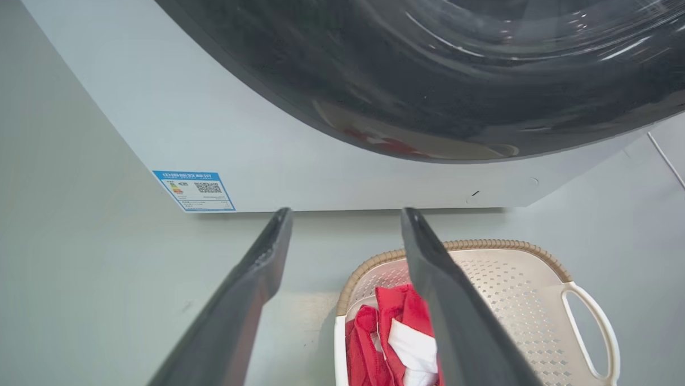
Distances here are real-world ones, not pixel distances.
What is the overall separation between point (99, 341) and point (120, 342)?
0.022 metres

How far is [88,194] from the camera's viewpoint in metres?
0.362

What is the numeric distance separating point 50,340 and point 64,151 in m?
0.250

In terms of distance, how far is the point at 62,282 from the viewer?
1.024 ft

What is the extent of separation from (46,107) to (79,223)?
0.200 meters

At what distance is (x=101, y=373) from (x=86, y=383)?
0.016m

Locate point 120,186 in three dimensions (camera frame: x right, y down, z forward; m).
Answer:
(-0.309, -0.009, 0.379)

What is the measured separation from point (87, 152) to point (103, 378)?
29.9 centimetres

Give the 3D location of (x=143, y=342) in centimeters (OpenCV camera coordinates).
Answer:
(-23.5, 17.7, 30.9)

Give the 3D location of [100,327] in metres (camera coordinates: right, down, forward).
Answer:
(-0.284, 0.157, 0.305)

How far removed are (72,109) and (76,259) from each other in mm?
235

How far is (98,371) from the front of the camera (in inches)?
11.21

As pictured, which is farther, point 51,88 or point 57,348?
point 51,88

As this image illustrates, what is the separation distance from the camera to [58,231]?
334 millimetres

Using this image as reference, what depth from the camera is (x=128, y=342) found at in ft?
1.002

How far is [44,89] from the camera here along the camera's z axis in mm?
407

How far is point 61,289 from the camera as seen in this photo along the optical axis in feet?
1.013

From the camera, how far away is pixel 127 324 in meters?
0.314

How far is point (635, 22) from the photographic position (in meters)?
0.186
